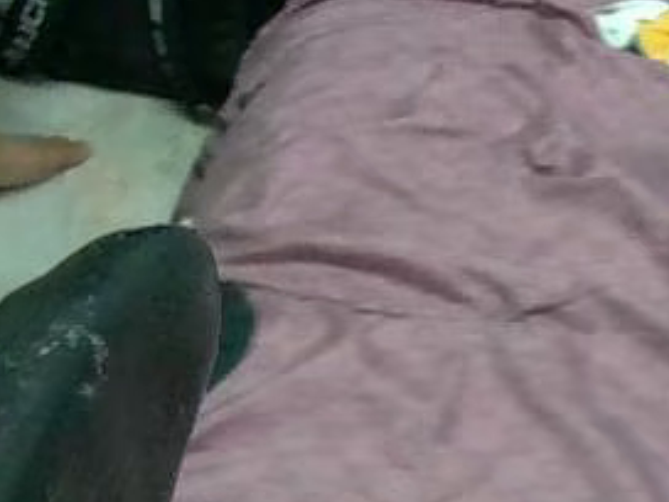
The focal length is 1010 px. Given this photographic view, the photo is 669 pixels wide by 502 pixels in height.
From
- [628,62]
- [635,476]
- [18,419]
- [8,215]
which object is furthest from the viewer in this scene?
[8,215]

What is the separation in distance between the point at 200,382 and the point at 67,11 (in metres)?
1.126

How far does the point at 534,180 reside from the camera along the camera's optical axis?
56.5cm

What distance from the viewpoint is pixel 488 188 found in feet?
1.843

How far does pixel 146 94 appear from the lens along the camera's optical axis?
1224mm

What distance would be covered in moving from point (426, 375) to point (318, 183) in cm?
14.3

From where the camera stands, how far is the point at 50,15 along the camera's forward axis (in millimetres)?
1150

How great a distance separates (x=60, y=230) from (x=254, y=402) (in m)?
0.679

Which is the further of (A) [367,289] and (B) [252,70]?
(B) [252,70]

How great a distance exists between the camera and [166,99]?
1236 mm

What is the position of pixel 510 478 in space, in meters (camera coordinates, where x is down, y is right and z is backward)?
(0.098, 0.076, -0.427)

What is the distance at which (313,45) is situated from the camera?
0.671 metres

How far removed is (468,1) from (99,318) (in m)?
0.668

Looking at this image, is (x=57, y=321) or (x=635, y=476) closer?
(x=57, y=321)

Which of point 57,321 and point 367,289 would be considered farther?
point 367,289

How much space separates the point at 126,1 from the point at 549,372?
32.25 inches

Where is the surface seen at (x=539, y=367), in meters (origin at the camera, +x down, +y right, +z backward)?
(0.055, 0.098, -0.470)

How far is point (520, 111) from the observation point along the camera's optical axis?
2.008 ft

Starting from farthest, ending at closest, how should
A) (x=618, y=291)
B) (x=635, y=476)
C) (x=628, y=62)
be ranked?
(x=628, y=62) → (x=618, y=291) → (x=635, y=476)

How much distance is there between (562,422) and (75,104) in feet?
2.961

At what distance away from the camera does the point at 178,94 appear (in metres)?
1.212

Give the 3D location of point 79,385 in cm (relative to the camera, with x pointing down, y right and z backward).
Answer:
(0.9, -1.7, -7.1)

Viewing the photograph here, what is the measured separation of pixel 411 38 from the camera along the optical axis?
0.669 metres
